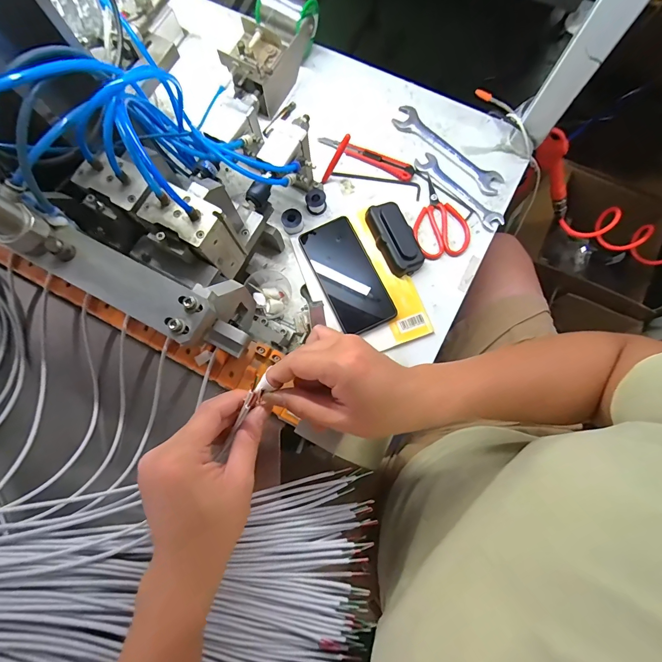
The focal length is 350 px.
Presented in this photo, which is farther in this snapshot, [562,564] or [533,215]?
[533,215]

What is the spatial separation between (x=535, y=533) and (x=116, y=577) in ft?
1.08

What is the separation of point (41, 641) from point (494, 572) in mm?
337

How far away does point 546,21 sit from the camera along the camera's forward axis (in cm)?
78.0

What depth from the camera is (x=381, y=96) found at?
1.826ft

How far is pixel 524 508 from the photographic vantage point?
242 millimetres

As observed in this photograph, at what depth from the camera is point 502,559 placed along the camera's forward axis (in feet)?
0.75

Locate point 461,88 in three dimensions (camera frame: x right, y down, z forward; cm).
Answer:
(42.4, -78.9, 112.5)

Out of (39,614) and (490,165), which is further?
(490,165)

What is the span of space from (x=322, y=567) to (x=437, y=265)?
0.39 meters

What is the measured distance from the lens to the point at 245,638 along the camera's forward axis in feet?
0.98

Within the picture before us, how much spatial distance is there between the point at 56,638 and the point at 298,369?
0.28 meters

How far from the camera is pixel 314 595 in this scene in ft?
1.01

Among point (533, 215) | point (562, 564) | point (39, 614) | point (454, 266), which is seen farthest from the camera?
point (533, 215)

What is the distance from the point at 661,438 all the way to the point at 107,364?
469mm

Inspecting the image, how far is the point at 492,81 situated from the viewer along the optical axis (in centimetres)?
100.9

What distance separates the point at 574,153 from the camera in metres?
0.89

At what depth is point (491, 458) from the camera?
340mm

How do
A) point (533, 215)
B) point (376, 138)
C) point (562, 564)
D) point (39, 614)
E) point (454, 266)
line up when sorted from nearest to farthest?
point (562, 564) < point (39, 614) < point (454, 266) < point (376, 138) < point (533, 215)

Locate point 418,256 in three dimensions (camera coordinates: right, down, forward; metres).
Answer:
(0.120, -0.102, 0.476)

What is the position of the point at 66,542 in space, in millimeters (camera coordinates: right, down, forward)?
(-217, 174, 284)

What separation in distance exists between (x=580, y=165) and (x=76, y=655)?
1242 millimetres
